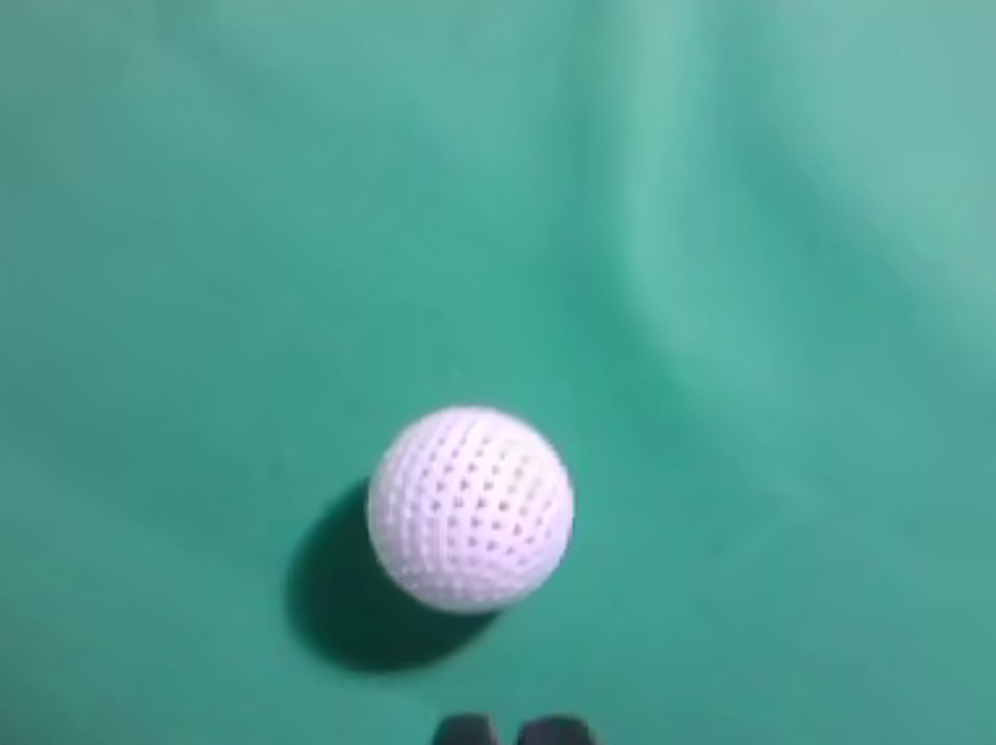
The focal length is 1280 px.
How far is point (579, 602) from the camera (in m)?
0.26
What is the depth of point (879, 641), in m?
0.26
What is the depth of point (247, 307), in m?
0.28
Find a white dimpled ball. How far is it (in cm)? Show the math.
Location: (471, 495)
Endpoints: (397, 582), (543, 436)
Size in pixels = √((543 - 397)² + (582 - 436)²) = 206 px
Actual size ≈ 3.8 cm
Distance = focal length × actual size / size in pixels = 1280 × 3.8 / 206 = 23.6 cm
